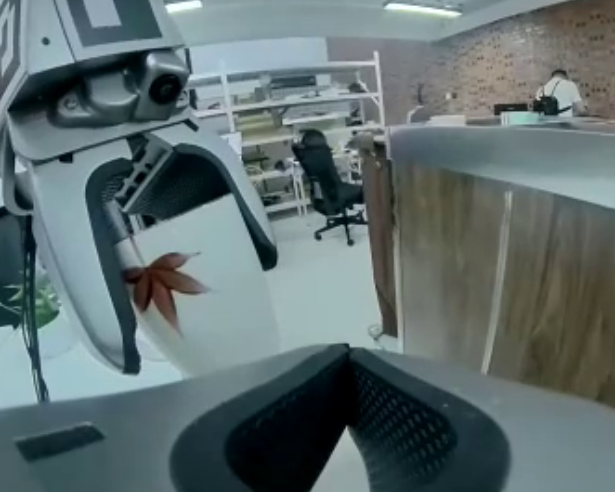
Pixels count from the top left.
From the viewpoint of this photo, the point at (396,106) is 536 cm away.
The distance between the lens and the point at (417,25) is 334 cm.
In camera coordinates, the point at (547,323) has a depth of 31 cm.
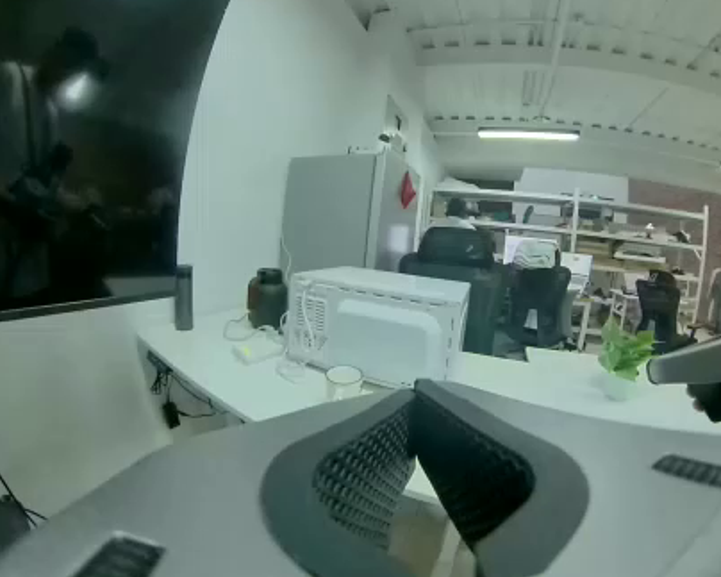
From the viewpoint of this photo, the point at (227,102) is 89 cm away.
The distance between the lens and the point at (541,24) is 112 cm.
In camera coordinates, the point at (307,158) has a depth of 123 cm.
